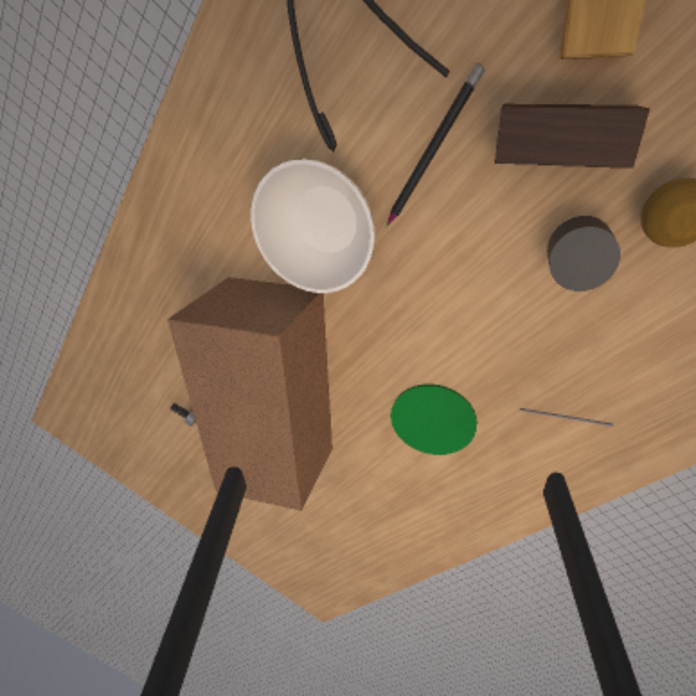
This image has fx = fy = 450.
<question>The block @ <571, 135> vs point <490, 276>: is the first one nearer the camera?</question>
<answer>Yes.</answer>
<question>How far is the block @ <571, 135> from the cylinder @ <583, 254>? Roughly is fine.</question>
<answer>8 centimetres.</answer>
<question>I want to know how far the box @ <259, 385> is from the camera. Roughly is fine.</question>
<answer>38 centimetres.</answer>
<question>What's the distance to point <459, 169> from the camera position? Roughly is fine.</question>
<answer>34 centimetres.</answer>
